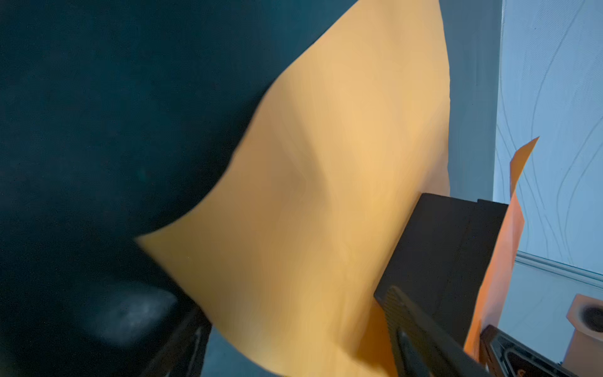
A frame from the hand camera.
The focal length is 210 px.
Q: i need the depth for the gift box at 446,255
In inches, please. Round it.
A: The depth is 8 in.
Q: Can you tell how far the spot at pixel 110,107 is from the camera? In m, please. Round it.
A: The depth is 0.07 m.
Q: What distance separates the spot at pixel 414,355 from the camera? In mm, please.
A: Around 80 mm.
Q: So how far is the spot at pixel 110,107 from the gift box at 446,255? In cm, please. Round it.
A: Around 25 cm, point to point.
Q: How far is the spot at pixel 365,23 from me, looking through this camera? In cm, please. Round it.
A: About 13 cm.
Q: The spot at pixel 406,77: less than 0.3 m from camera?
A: Yes.
